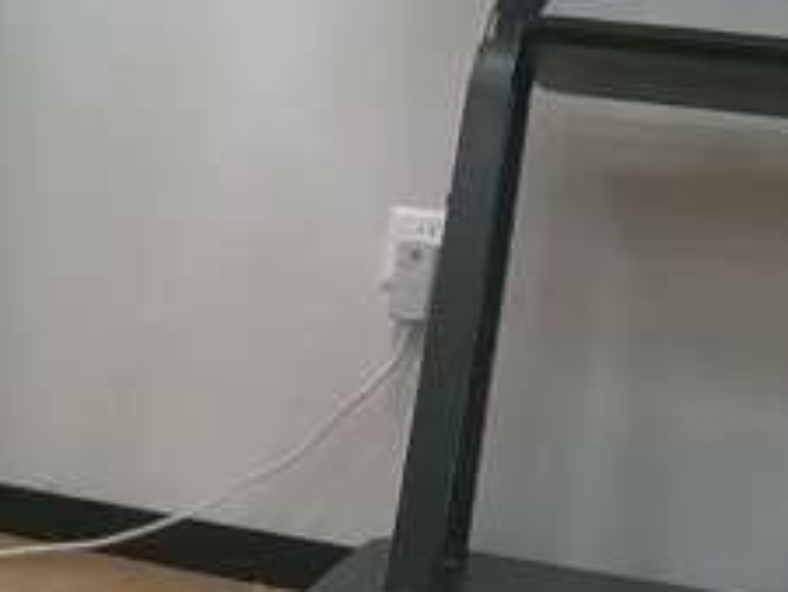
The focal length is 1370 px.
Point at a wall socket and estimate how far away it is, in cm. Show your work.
Pixel: (415, 229)
Opposite edges: (403, 321), (417, 210)
Size in the image = √((417 − 403)² + (321 − 210)²) = 112 px
Actual size ≈ 12.0 cm
Distance from the camera = focal length × actual size ÷ size in the image = 1370 × 12.0 ÷ 112 = 146.8 cm
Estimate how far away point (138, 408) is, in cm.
155.1
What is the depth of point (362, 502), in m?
1.50
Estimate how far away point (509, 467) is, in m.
1.46
